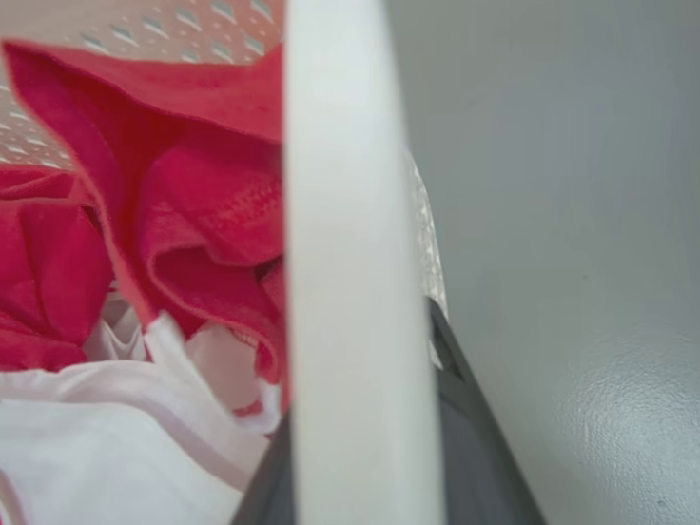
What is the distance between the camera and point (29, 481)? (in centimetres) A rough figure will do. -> That's 16 cm.
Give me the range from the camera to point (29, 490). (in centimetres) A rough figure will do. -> Roughly 16 cm from the viewpoint.
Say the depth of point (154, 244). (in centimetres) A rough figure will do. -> That's 14 cm.
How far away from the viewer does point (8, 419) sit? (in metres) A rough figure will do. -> Roughly 0.15 m from the viewpoint.
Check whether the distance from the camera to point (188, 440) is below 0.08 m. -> nope
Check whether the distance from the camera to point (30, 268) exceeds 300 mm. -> nope
